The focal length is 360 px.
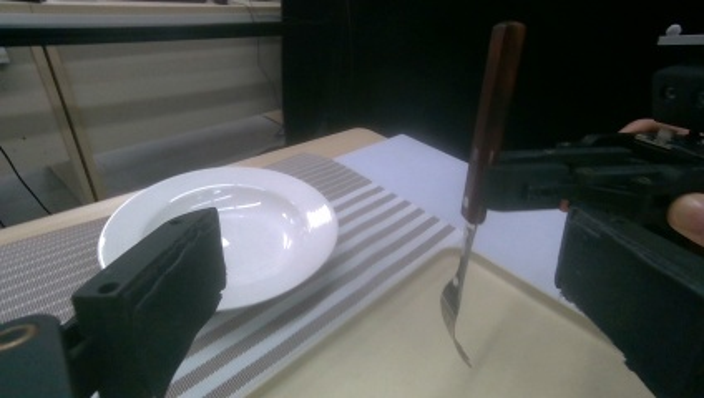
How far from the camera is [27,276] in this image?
30.9 cm

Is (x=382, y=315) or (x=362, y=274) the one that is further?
(x=362, y=274)

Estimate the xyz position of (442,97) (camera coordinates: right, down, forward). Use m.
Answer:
(0.257, -0.293, 1.026)

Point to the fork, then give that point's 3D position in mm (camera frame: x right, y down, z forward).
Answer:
[488, 125], at (65, -35, 171)

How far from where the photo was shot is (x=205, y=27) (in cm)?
102.6

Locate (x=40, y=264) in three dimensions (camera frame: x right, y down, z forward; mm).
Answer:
(-280, 58, 321)

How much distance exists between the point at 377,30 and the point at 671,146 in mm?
1138

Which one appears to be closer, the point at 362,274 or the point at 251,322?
the point at 251,322

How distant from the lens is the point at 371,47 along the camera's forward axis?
123.4 centimetres

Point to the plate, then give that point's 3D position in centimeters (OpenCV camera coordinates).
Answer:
(249, 216), at (-11.3, 1.9, 39.9)

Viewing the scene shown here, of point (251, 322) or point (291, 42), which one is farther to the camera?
point (291, 42)

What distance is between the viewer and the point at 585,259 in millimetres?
83

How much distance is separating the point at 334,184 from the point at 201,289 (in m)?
0.412

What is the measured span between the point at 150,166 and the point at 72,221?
1478 mm

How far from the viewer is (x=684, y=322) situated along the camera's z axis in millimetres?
60

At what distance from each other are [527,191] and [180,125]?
158.7 cm

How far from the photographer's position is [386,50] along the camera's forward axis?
3.859 feet

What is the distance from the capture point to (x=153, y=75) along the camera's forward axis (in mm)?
1343

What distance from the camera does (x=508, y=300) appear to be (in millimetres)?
342
